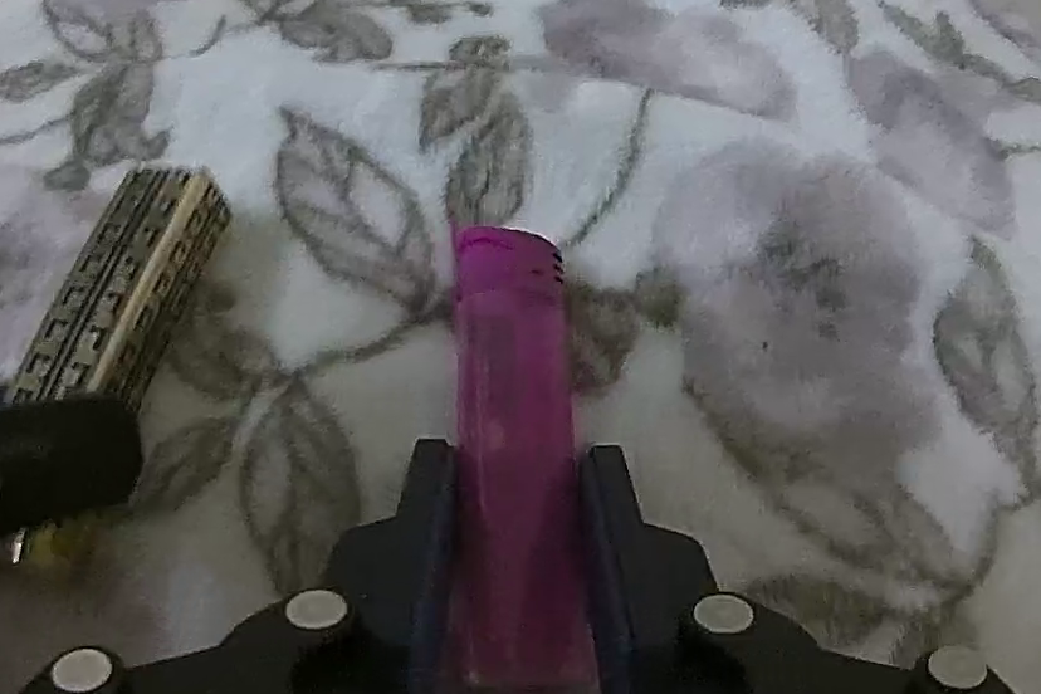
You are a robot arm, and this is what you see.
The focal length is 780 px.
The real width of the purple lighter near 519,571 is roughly 19 mm.
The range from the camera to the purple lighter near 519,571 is 108 mm.
